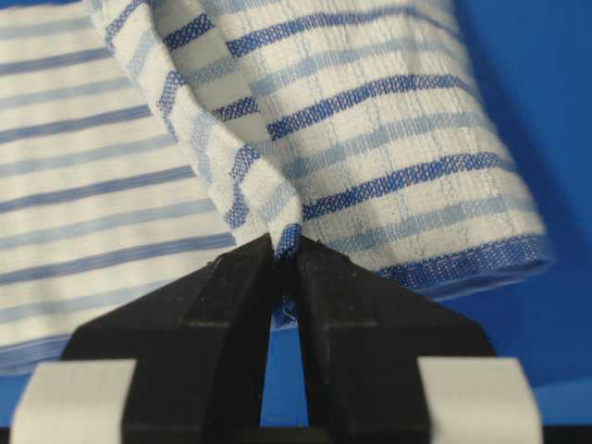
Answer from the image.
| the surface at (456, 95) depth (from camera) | 18.7 cm |
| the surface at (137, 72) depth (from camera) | 20.2 cm |
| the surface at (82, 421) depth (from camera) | 7.8 cm |
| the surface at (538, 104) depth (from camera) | 21.1 cm |
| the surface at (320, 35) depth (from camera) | 19.6 cm |
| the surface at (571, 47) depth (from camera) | 21.5 cm |
